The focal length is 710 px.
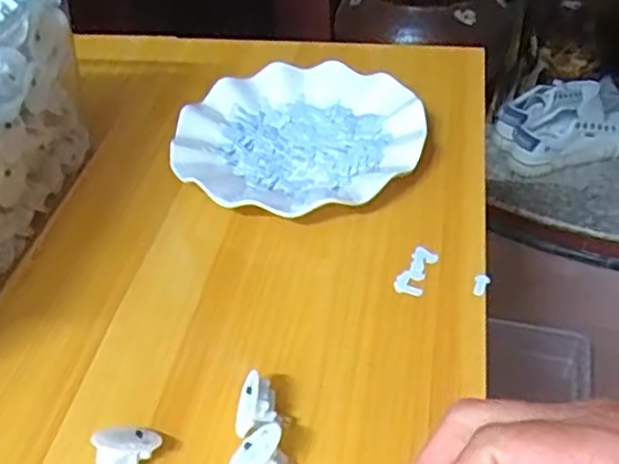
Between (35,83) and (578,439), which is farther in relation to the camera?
(35,83)

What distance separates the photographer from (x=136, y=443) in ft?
1.149

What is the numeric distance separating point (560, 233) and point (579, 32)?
1.509ft

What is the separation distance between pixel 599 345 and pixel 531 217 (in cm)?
24.1

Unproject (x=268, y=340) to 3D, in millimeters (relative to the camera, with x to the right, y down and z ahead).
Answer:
(-24, 64, 418)

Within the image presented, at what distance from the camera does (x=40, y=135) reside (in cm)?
48.7

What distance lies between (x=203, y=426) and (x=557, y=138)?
3.309 feet

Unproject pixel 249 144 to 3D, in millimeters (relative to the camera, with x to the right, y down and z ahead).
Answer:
(-46, -68, 547)

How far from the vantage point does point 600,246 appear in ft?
3.728

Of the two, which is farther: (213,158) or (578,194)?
(578,194)

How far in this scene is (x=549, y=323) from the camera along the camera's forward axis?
1037 mm

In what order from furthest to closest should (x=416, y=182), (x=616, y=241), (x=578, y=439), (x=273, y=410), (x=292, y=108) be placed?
(x=616, y=241), (x=292, y=108), (x=416, y=182), (x=273, y=410), (x=578, y=439)

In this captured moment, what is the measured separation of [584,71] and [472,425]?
130.3cm

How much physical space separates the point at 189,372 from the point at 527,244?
0.894 metres

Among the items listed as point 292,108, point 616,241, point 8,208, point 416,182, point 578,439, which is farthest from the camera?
point 616,241

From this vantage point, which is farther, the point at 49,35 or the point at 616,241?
the point at 616,241

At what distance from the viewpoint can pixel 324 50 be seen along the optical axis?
2.245 feet

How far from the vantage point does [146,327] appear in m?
0.433

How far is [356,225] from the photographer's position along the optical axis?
1.578 feet

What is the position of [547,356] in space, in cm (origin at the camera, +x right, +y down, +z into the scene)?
(33.7, 17.6, 100.3)

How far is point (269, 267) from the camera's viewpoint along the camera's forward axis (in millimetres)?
467

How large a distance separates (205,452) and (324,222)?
18.2cm

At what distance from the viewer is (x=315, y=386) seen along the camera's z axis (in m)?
0.389
